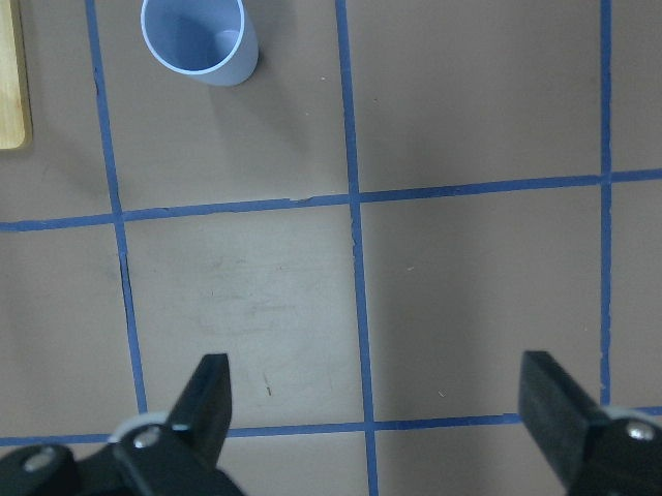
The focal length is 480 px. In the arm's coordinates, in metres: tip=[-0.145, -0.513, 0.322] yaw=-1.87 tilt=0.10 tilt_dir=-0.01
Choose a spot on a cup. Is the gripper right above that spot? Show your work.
Cup: at (203, 38)
Where the gripper would land: (368, 249)
Offset right in the image: about -0.152 m
Offset up in the image: about 0.201 m
Image right, in the arm's axes = (cos(yaw), sin(yaw)) = (cos(-1.87), sin(-1.87)) = (-0.295, -0.956)
Image up, in the arm's axes = (-sin(yaw), cos(yaw)) = (0.956, -0.295)
Move = offset right * image right + offset up * image up = -0.152 * (-0.295, -0.956) + 0.201 * (0.956, -0.295) = (0.237, 0.086) m
New position = tip + move = (-0.145, -0.513) + (0.237, 0.086) = (0.092, -0.427) m
Length of the move = sqrt(0.237^2 + 0.086^2) = 0.252 m
Lined up (within 0.02 m)? 0.252 >= 0.02, so no
